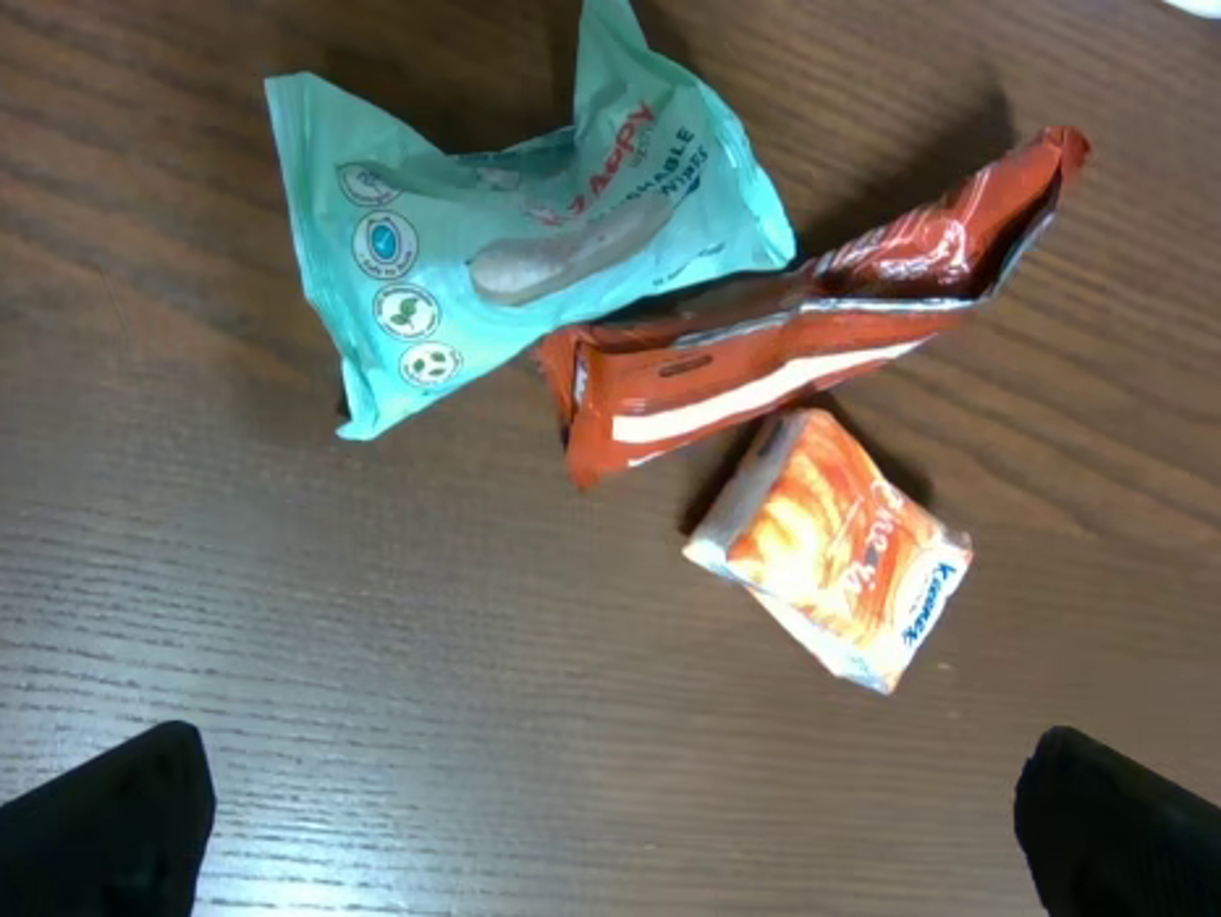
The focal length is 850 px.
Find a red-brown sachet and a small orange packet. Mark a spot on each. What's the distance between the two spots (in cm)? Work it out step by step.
Red-brown sachet: pixel (784, 341), depth ≈ 21.9 cm
Small orange packet: pixel (837, 546), depth ≈ 22.6 cm
Difference across the image ≈ 5.5 cm
Depth difference = 22.6 − 21.9 = 0.7 cm
Distance = √(difference across the image² + depth difference²) = √(5.5² + 0.7²) = 5.5 cm
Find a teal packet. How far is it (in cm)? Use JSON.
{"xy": [525, 224], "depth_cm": 18.7}
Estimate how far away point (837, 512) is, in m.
0.227
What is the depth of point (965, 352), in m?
0.277
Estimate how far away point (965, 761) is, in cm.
29.7
